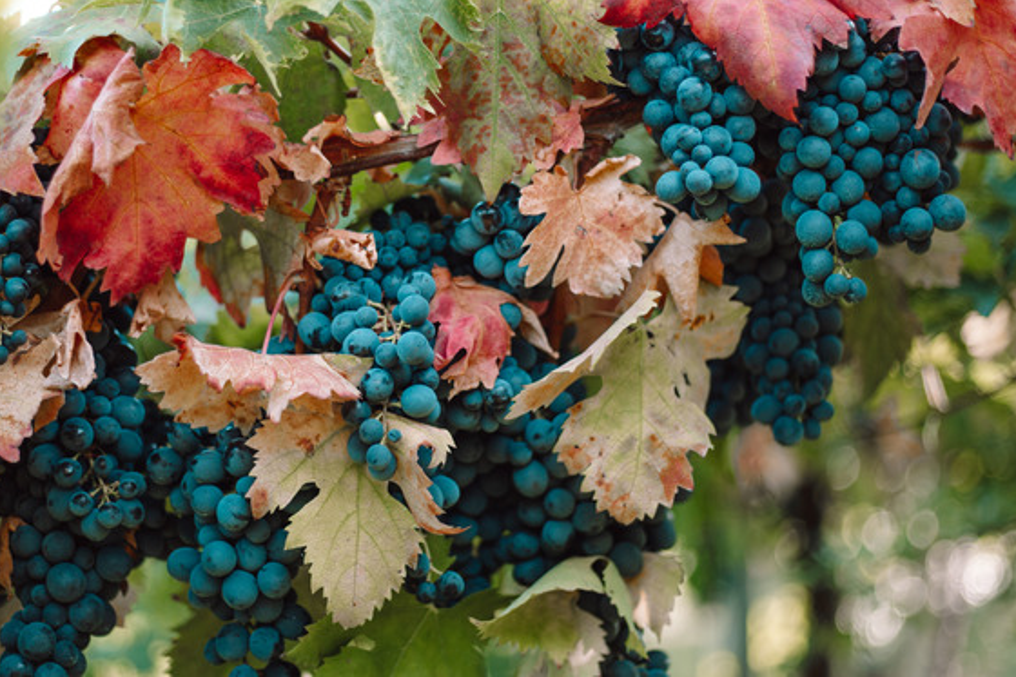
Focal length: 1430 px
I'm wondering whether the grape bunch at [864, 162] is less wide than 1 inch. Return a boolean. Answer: false
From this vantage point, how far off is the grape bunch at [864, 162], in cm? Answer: It's 70.4 centimeters away.
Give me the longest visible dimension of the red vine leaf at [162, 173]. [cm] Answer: 13.7 centimeters.
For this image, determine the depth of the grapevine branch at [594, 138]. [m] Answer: Approximately 0.773 meters.
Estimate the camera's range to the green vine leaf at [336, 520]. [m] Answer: Estimated at 0.696 meters.
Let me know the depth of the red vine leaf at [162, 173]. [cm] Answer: Roughly 71.5 centimeters.
